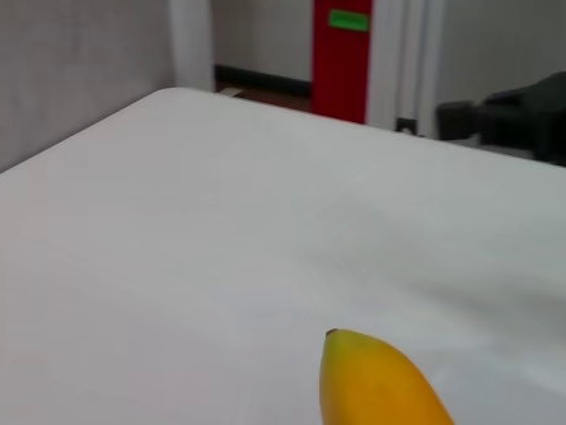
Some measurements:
camera range to the red bin seen at 341,43 = 197 cm.
depth order pixel 28,247 vs pixel 354,34 - farther = Pixel 354,34.
distance from camera to pixel 417,48 = 172 cm.
